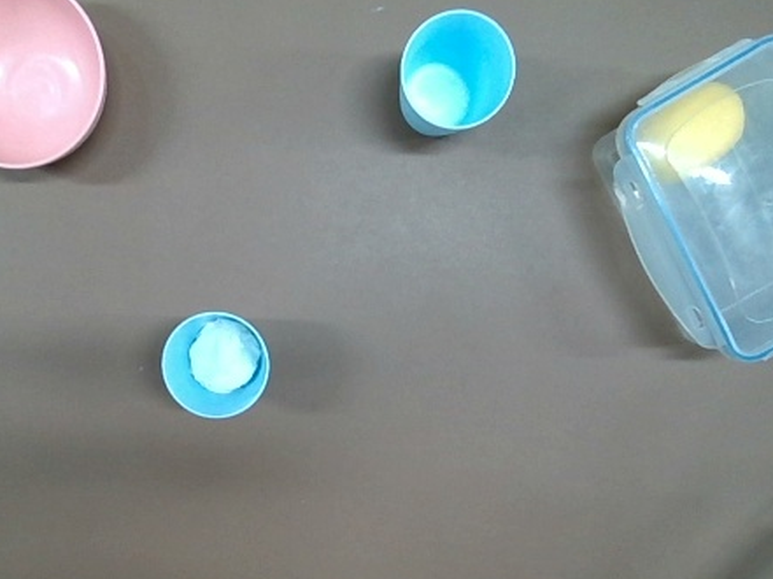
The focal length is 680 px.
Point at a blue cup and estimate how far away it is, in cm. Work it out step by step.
Location: (458, 58)
Edges: (458, 9), (458, 130)
Size in pixels = 130 - 9 = 121 px
Physical size: about 9.1 cm
Distance = focal length * physical size / size in pixels = 680 * 9.1 / 121 = 51.1 cm
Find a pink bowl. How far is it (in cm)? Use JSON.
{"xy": [9, 50], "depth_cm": 51.2}
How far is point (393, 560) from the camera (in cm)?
59.0
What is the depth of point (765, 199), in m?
0.475
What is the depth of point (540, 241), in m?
0.545
